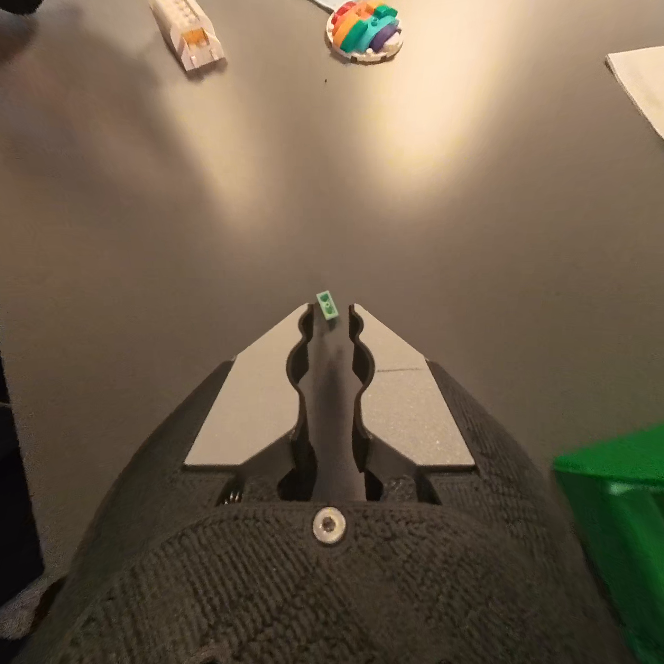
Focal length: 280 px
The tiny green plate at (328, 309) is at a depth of 16 cm.
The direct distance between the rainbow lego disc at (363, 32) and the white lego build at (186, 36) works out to 13 cm.
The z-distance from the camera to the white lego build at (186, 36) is 20 cm.
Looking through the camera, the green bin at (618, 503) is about 10 cm away.
